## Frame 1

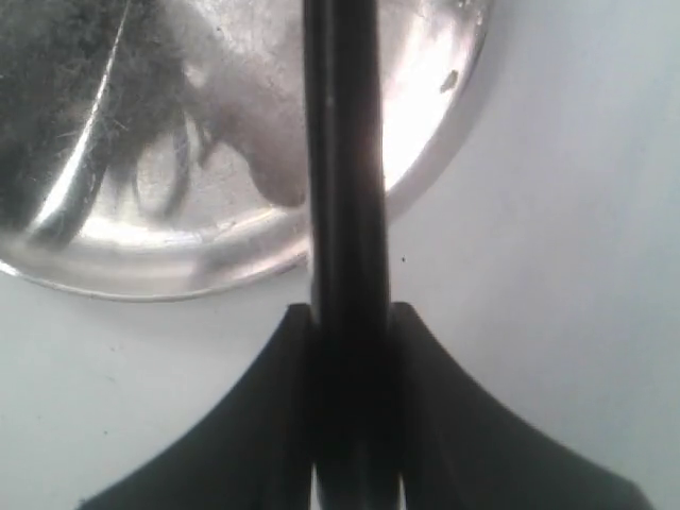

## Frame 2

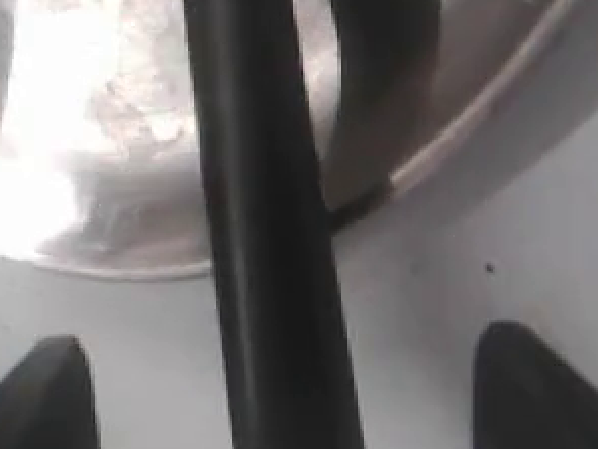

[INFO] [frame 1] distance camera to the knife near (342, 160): 101 millimeters
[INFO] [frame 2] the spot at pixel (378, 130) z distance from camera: 157 millimeters
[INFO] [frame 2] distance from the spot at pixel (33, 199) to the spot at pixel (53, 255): 12 millimeters
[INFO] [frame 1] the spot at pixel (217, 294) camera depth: 212 millimeters
